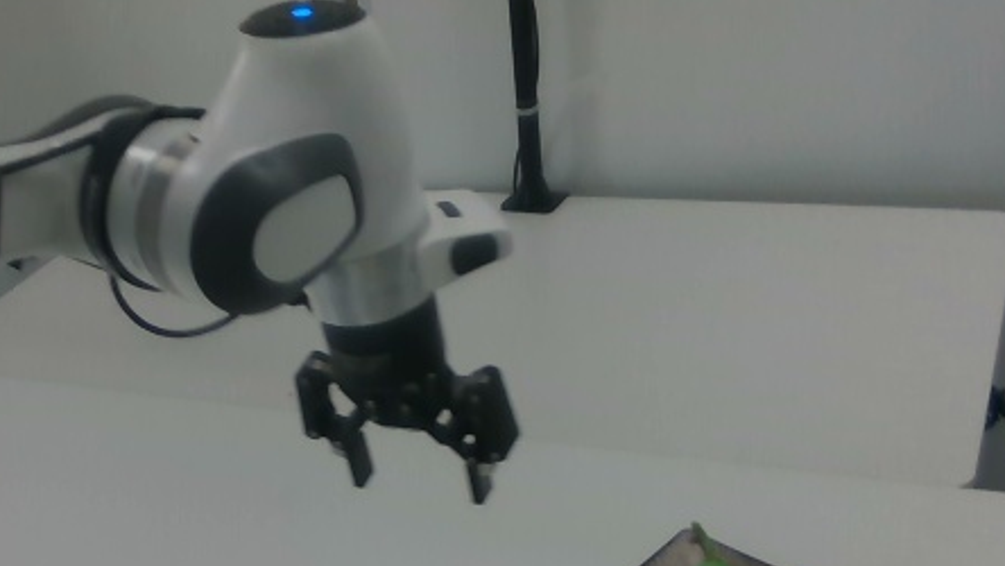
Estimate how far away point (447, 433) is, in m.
0.89
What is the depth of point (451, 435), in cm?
89.0
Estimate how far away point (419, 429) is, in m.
0.90
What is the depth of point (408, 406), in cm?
88.1
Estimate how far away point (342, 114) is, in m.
0.73
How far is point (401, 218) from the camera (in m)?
0.79
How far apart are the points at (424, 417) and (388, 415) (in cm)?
3.2
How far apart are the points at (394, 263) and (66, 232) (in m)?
0.19
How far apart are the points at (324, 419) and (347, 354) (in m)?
0.11
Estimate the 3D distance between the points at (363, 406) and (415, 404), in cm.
3.7
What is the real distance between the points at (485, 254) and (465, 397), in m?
0.10
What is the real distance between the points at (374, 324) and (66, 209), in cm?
19.6
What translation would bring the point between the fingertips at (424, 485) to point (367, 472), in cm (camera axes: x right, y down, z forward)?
-3.9, -1.0, 1.8
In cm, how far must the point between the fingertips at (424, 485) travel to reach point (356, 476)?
4.8
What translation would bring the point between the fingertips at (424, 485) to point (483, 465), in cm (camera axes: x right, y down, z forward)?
3.6, -1.3, -5.1
